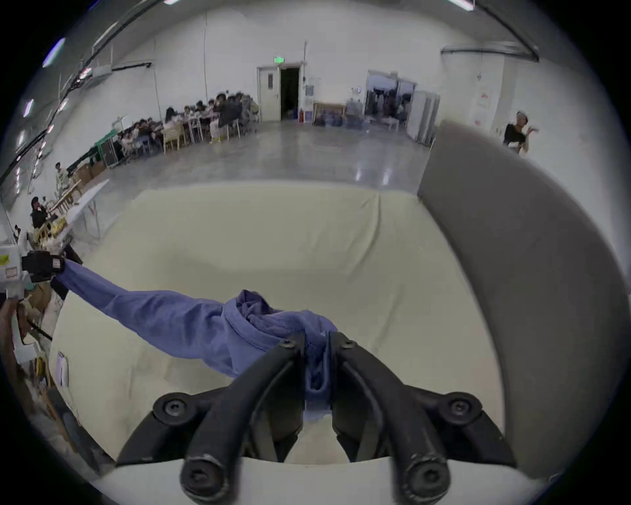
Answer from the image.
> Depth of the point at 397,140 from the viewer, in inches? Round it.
173 in.
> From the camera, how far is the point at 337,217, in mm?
773 mm.
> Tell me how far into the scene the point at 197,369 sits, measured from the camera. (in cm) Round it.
35 cm.
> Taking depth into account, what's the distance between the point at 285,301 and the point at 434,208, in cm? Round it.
82 cm.
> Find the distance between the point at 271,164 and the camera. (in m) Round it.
2.44 m.
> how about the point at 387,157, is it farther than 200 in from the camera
No.
